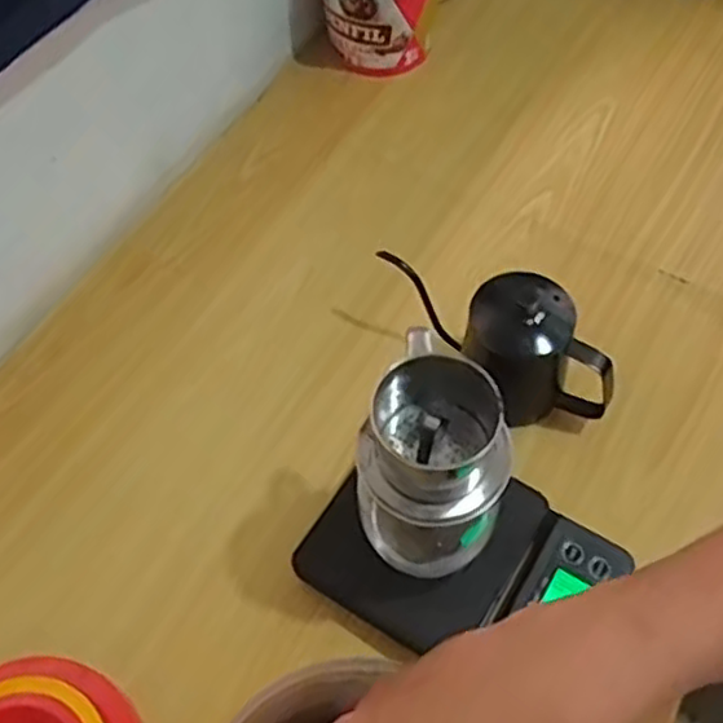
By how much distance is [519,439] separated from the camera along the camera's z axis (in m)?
0.613

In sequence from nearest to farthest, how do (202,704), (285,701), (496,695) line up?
(496,695) → (285,701) → (202,704)

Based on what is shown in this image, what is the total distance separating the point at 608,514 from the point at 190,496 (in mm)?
318

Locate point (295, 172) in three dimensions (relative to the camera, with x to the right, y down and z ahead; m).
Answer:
(-0.061, -0.176, 0.751)

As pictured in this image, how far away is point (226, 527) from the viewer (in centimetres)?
59.2

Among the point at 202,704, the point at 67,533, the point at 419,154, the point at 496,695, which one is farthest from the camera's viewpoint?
the point at 419,154

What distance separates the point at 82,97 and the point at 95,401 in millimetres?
237

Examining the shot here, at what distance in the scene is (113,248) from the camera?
2.302 ft

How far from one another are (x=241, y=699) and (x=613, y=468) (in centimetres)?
30.4

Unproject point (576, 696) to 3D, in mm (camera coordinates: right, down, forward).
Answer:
(76, 118, 292)

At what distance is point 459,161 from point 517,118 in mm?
76

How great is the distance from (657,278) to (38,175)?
1.650ft

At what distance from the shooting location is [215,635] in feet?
1.802

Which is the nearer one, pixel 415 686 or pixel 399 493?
pixel 415 686

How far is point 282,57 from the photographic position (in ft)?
2.601

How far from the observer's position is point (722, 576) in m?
0.316

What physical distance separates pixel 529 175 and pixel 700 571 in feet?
1.666

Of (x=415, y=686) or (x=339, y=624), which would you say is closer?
(x=415, y=686)

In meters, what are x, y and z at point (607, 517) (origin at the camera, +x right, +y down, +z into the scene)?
(0.177, 0.113, 0.594)

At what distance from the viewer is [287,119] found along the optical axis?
774mm

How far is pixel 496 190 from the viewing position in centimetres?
75.9

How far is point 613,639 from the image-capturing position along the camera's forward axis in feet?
0.994

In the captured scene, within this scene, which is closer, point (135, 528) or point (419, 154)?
point (135, 528)
